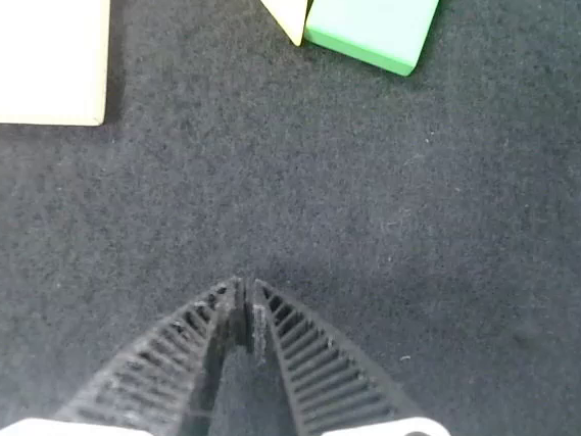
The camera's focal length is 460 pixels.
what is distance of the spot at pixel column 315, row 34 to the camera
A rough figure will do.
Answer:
I'd estimate 15 cm.
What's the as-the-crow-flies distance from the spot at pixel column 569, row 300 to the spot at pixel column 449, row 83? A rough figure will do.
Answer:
8 cm
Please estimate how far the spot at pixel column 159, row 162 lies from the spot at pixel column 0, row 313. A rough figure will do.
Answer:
It's about 7 cm.
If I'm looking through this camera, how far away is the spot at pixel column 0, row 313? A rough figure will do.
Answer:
Roughly 14 cm from the viewpoint.
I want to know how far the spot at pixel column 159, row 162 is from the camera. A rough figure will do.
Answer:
15 cm from the camera.
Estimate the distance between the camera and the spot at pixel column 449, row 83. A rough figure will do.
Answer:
Maybe 16 cm.
